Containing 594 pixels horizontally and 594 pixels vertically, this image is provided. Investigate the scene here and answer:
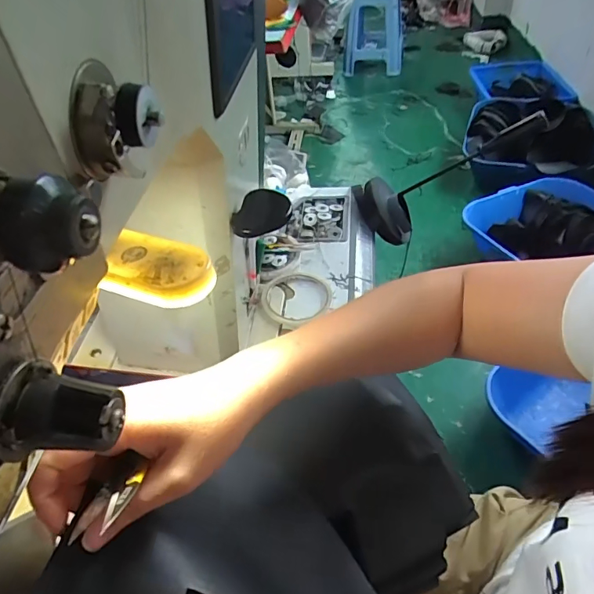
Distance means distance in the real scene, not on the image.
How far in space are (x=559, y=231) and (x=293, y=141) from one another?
142.6cm

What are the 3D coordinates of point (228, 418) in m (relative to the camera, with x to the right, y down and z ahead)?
(-0.036, 0.064, 0.239)

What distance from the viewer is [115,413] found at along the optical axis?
0.13 m

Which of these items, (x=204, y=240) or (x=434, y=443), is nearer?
(x=204, y=240)

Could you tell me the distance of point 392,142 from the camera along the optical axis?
2.34m

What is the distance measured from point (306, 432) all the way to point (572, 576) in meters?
0.21

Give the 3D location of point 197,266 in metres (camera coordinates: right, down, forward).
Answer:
(-0.044, -0.013, 0.203)

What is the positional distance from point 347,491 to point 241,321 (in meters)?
0.25

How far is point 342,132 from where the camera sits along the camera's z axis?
261.2 centimetres

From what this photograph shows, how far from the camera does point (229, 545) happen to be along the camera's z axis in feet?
0.94

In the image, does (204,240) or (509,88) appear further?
(509,88)

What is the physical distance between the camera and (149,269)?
0.20 metres

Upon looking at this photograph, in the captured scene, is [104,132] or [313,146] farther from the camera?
[313,146]

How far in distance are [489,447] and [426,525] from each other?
102.5 cm

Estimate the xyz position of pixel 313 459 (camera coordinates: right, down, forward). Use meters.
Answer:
(0.014, 0.138, 0.388)

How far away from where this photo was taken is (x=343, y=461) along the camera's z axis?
39.2 cm

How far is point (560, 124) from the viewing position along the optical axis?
1.68 metres

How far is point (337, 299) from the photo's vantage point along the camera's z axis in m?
0.59

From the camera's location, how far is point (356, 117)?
270.7 cm

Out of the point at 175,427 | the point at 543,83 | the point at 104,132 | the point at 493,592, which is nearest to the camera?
the point at 104,132

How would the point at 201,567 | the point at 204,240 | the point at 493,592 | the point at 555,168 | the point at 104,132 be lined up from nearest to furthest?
the point at 104,132 < the point at 201,567 < the point at 204,240 < the point at 493,592 < the point at 555,168

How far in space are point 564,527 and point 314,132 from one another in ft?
8.26

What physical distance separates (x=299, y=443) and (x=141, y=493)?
0.19 meters
